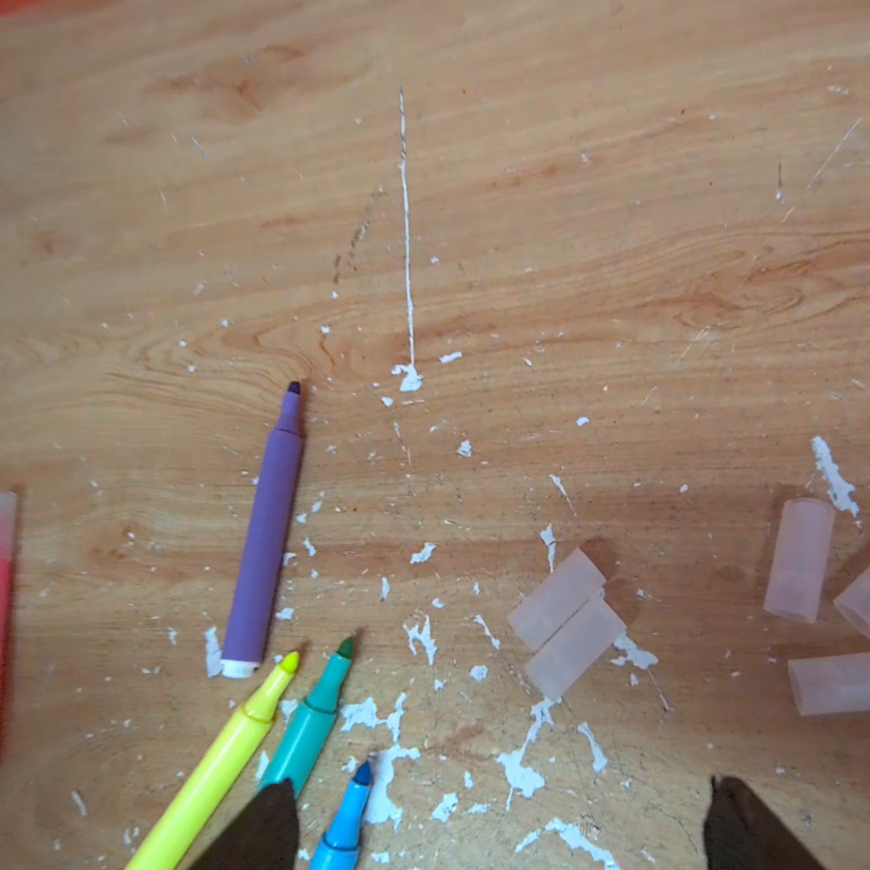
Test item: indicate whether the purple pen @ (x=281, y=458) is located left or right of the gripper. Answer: Left
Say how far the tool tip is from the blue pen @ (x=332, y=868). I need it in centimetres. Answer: 13.8 cm
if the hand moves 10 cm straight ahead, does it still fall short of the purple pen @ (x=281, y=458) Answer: Yes
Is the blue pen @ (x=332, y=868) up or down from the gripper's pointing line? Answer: Down
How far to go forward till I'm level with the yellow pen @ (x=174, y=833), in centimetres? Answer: 7.5 cm
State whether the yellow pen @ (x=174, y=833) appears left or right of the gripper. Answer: Left
